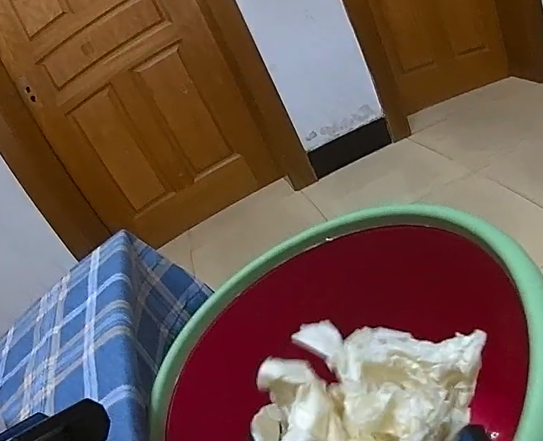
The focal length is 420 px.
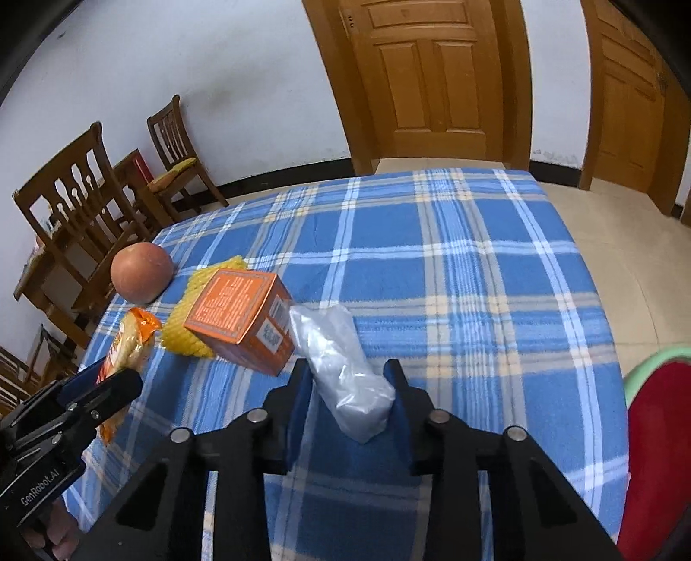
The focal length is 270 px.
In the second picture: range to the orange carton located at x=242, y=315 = 12 cm
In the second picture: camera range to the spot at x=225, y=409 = 14 cm
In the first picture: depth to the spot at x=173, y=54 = 159 cm
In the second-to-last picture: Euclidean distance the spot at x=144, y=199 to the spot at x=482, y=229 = 174 cm
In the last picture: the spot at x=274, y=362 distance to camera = 14 cm
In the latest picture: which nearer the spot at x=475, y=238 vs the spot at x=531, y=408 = the spot at x=531, y=408
